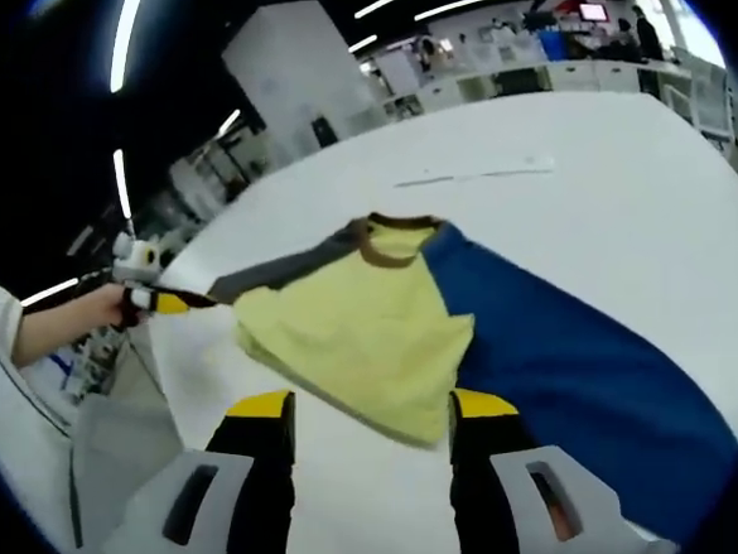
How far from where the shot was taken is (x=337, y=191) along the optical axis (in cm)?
64.1

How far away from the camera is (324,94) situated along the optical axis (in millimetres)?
2478

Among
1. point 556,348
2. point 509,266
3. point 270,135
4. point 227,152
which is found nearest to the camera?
point 556,348

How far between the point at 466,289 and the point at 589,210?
18.7 centimetres

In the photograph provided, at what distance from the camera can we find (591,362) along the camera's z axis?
13.1 cm

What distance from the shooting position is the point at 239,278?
54.5 centimetres

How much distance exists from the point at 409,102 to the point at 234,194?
3.616 m

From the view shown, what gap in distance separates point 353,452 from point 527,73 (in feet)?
11.001

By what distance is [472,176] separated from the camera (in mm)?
393

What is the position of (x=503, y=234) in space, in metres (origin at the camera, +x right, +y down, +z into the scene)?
(0.151, -0.048, 0.271)

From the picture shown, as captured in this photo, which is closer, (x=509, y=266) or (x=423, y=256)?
(x=509, y=266)

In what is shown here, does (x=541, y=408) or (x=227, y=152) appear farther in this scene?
(x=227, y=152)

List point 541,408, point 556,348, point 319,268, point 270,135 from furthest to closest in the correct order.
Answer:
point 270,135, point 319,268, point 556,348, point 541,408

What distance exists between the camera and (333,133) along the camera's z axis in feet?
8.754

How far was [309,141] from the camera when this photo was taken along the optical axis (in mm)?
2821

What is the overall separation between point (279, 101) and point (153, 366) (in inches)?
124.99

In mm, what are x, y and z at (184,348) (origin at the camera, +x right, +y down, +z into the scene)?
(-387, 151, 454)

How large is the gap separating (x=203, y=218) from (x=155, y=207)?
1086 millimetres

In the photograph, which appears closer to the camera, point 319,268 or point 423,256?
point 423,256

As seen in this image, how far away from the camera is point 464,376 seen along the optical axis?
0.583 feet

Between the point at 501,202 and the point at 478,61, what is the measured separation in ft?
6.959

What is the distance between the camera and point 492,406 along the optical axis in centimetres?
8.4

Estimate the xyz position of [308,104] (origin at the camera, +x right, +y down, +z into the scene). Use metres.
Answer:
(-0.687, -1.951, 2.523)
